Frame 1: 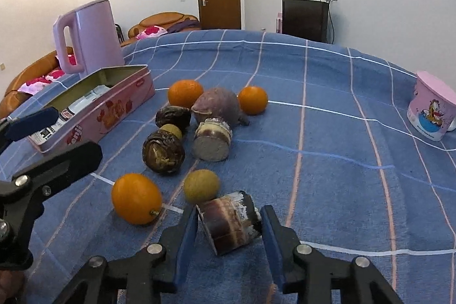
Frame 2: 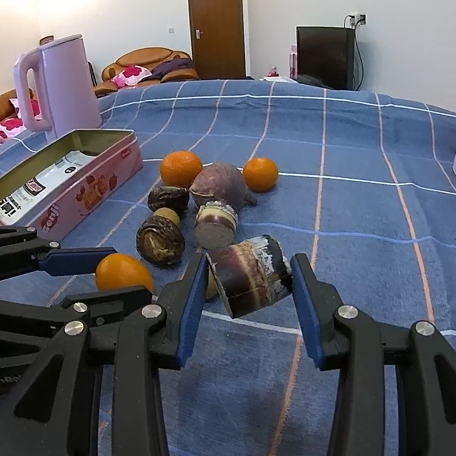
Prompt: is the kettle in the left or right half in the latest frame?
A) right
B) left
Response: B) left

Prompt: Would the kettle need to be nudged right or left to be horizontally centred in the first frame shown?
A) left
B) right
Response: B) right

